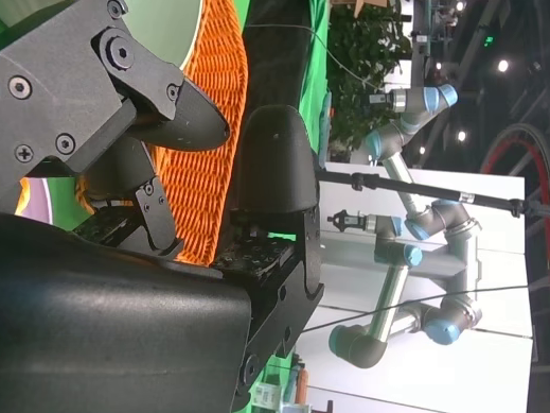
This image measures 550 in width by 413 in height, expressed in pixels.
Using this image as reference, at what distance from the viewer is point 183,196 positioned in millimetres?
453

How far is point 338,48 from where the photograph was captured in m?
4.52

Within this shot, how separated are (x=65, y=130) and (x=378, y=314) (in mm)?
1446

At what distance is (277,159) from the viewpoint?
0.475 feet

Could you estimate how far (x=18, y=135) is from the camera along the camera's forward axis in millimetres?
83

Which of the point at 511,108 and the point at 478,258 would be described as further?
the point at 511,108

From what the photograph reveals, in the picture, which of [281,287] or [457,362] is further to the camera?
[457,362]

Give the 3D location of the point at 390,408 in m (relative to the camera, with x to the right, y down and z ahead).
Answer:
(0.481, 0.843, 1.757)

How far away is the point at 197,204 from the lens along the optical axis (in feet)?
1.49

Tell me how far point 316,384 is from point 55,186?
1.73 meters

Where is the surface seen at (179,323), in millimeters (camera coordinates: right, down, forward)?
(-20, 24, 86)

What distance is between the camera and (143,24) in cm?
32.5

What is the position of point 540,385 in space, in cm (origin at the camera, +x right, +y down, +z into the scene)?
(218.4, 147.3, 349.9)

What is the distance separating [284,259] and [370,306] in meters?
1.82

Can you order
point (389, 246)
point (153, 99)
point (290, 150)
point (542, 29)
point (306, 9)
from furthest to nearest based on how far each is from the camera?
point (542, 29) → point (389, 246) → point (306, 9) → point (290, 150) → point (153, 99)

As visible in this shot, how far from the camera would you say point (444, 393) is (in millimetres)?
1750

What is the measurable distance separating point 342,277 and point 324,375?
0.43m

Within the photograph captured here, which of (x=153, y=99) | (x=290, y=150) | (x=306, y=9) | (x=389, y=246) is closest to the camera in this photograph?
(x=153, y=99)

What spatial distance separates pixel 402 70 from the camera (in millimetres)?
4610

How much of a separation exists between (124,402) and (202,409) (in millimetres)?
23

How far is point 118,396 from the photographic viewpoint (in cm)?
7.5

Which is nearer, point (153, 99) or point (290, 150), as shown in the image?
point (153, 99)

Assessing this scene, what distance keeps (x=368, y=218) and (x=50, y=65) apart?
4.963 feet
